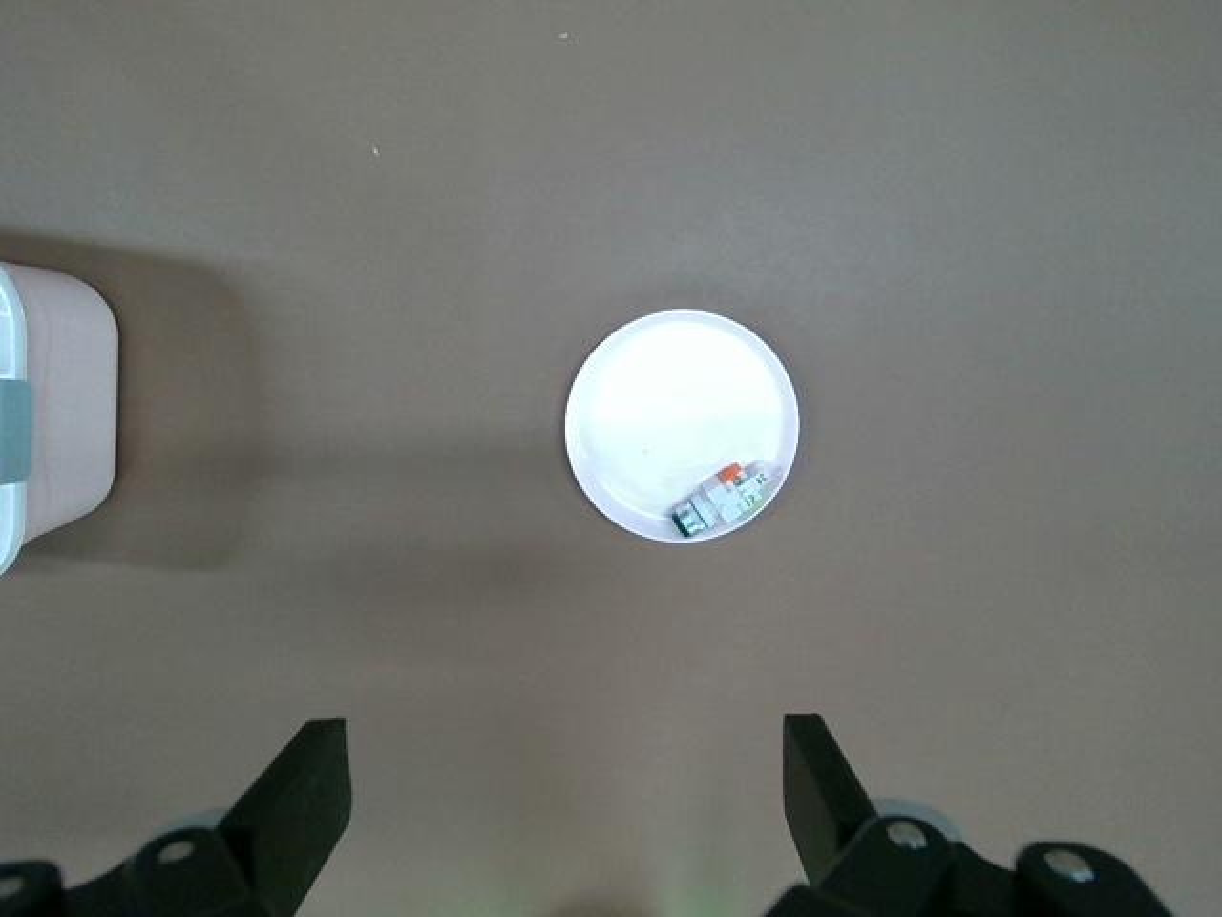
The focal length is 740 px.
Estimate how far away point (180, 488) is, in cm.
61.3
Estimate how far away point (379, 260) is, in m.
0.582
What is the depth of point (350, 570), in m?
0.623
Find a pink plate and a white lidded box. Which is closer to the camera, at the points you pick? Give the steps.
Pink plate: pixel (661, 400), depth ~ 59.5 cm
White lidded box: pixel (50, 411), depth ~ 49.9 cm
Comparison: 49.9 < 59.5
Closer: white lidded box
